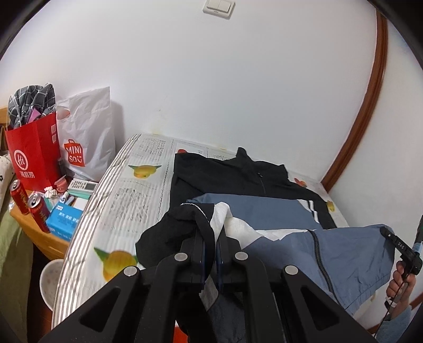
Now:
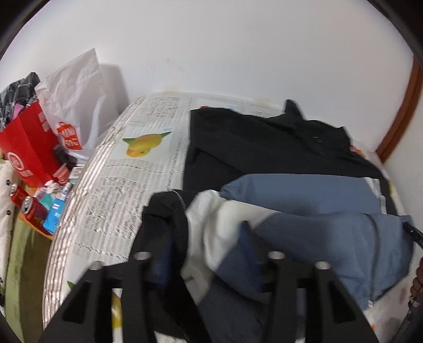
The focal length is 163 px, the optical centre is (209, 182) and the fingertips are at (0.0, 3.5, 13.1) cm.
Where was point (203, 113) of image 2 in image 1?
[182, 155]
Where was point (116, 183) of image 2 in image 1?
[128, 191]
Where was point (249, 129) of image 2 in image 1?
[209, 167]
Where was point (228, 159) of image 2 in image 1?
[196, 185]
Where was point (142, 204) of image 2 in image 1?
[146, 205]
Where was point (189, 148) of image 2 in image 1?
[173, 176]
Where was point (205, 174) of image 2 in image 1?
[182, 192]
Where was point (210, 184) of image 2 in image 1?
[185, 197]
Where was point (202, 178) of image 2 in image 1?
[181, 194]
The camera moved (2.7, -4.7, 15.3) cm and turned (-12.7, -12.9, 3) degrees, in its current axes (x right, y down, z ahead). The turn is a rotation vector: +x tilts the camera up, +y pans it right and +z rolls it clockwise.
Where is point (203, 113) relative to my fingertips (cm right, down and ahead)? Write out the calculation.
In image 1: (182, 155)
Lens distortion: too large to triangulate
Depth by eye ≈ 26.0 cm
Right of the camera ≈ -1.0 cm
Down from the camera ≈ -11.7 cm
From the fingertips = (right, down, depth) - fingertips = (-1.0, -11.7, 26.0) - (0.0, 3.5, 13.1) = (-1.0, -15.2, 12.9) cm
Is that point where the fingertips would close? no
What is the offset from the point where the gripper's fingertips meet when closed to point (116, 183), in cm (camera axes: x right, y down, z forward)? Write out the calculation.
In image 1: (128, 191)
Lens distortion: noticeable, but triangulation still works here
With the camera's turn undone = (128, 191) rotated by (12.7, 12.9, -3) degrees = (169, 158)
Shift in x = 169 - 116 = 53 px
Pixels from centre = 169 - 209 = -40 px
Depth = (focal length · move right - pixels from centre · move ahead) / shift = (163 · 2.7 - (-40) · 15.3) / 53 = (440.1 - (-612)) / 53 = 1052.1 / 53 = 19.9 cm
Right of the camera ≈ -12.9 cm
Down from the camera ≈ 0.2 cm
From the fingertips = (right, down, depth) - fingertips = (-12.9, 0.2, 19.9) - (0.0, 3.5, 13.1) = (-12.9, -3.3, 6.8) cm
Is that point where the fingertips would close? no
